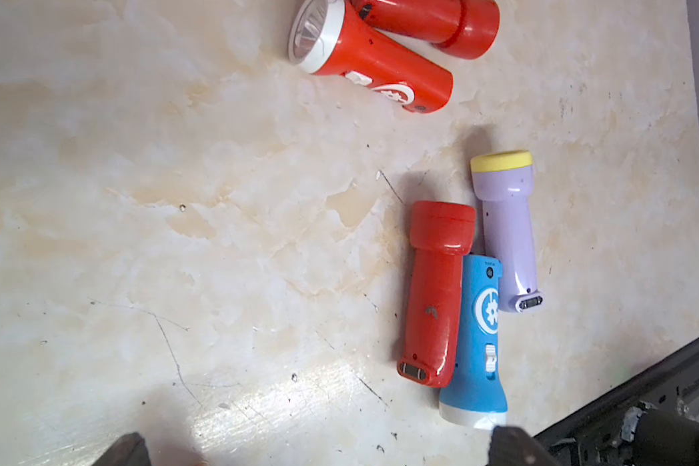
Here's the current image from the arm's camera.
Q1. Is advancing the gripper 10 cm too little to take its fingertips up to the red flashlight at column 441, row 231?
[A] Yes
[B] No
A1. [A] Yes

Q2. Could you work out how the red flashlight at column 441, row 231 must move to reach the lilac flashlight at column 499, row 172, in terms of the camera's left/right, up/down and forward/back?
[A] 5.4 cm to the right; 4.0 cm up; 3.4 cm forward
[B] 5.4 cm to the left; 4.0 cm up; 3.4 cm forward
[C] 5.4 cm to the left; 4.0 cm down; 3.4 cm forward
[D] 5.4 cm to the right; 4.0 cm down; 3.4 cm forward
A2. [A] 5.4 cm to the right; 4.0 cm up; 3.4 cm forward

